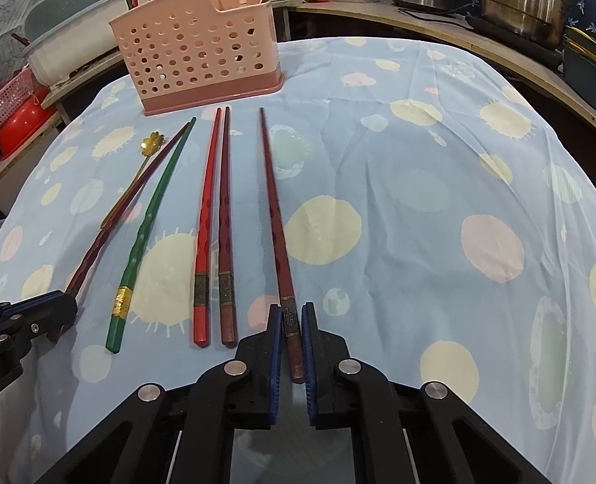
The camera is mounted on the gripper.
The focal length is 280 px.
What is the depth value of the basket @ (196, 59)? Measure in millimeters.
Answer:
243 millimeters
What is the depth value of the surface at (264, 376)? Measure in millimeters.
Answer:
76 millimeters
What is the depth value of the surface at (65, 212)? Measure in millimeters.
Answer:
206 millimeters
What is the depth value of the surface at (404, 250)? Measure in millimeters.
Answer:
146 millimeters
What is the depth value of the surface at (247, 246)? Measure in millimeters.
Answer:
160 millimeters
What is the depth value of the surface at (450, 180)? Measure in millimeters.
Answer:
173 millimeters
